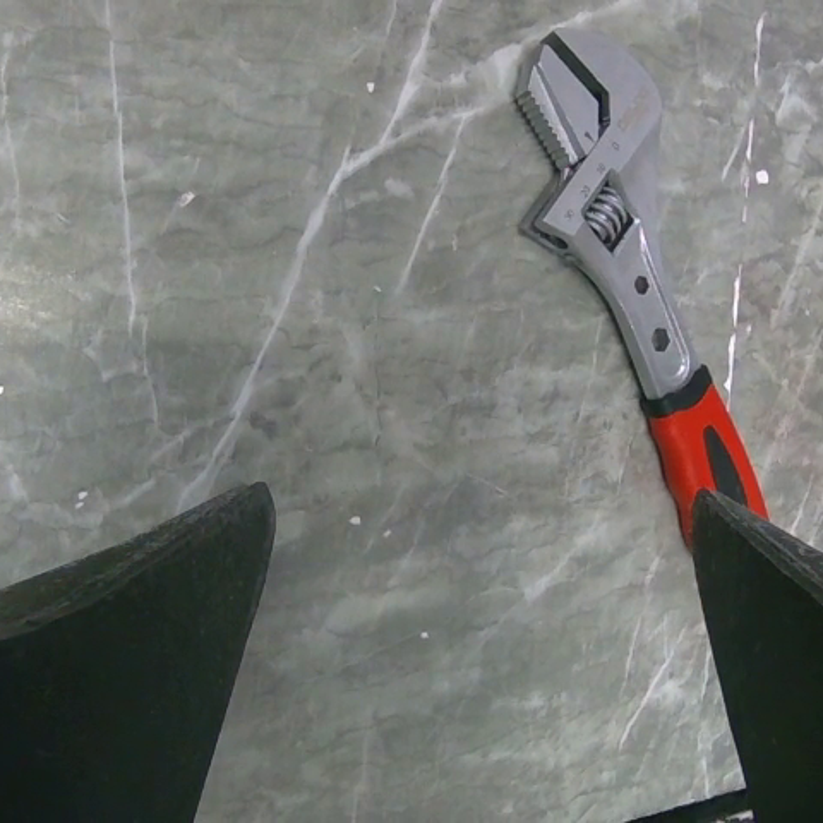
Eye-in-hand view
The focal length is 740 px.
Prompt: If you read the photo like a line of English text, does the orange handle come after or before the middle? Return JSON.
Response: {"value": "after"}

Prompt: With x increasing rightward, is the step dx from the image centre to the orange handle positive? Return JSON.
Response: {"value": "yes"}

